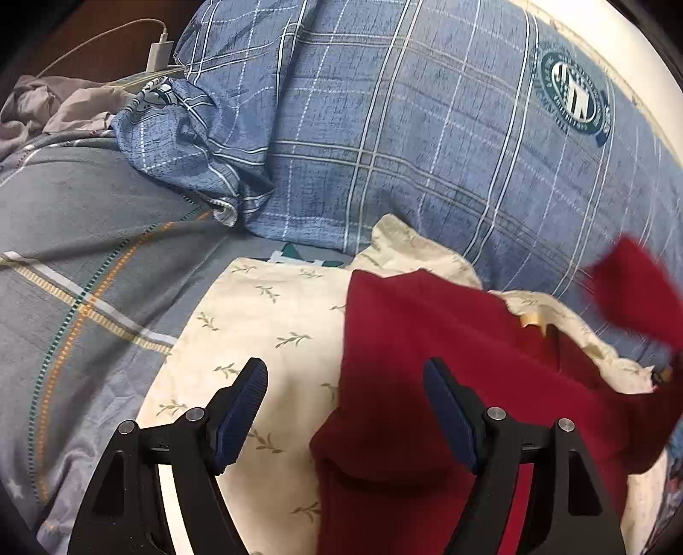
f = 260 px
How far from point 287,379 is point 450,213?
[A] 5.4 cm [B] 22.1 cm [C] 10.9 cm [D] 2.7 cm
B
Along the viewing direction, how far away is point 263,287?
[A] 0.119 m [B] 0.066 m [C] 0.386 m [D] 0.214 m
D
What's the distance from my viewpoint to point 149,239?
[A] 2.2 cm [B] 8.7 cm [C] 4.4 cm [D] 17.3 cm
D
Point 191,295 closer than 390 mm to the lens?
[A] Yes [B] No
A
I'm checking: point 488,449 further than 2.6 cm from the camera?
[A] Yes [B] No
A
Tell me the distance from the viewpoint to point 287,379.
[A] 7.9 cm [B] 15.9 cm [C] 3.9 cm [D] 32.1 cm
B
